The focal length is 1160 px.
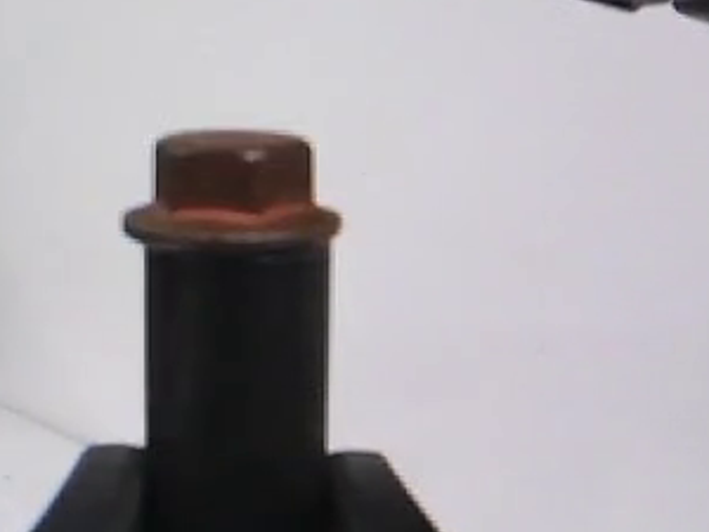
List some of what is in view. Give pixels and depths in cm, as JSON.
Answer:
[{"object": "dark sleeve", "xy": [237, 391], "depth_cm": 10.5}, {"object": "bolt", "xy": [232, 185], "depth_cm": 10.4}]

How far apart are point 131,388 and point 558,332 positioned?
27.8 centimetres

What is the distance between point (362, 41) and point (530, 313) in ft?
0.589

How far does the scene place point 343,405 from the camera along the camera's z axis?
0.717 m

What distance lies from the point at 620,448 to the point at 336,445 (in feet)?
0.536

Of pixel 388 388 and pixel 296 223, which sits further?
pixel 388 388

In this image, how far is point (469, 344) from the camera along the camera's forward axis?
27.01 inches

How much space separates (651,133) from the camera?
632 millimetres

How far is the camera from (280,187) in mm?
106

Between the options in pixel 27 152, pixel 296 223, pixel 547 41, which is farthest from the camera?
pixel 27 152

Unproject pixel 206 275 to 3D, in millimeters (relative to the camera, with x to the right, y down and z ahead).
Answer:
(-13, 1, 103)

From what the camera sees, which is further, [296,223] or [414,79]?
[414,79]

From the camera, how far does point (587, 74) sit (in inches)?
24.93

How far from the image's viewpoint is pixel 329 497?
0.108m

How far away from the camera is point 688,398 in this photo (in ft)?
2.164

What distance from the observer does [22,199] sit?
750mm

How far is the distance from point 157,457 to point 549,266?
569 millimetres

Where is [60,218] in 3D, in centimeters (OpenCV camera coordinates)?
(-19.2, -3.0, 74.6)
